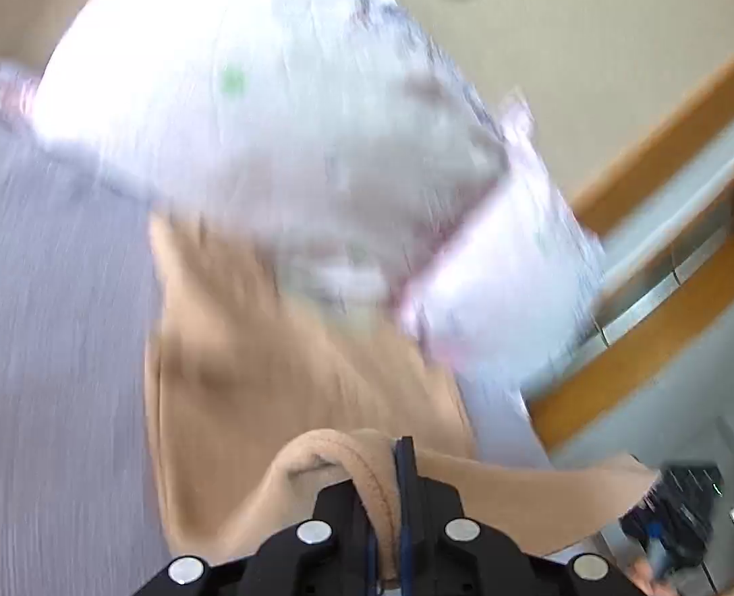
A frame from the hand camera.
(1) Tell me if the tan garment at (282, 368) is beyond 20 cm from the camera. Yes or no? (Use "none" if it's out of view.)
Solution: Yes
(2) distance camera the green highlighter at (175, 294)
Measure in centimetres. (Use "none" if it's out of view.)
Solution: none
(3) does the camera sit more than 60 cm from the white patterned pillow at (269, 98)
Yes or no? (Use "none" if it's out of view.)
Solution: No
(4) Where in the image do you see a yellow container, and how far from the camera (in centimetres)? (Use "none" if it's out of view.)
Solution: none
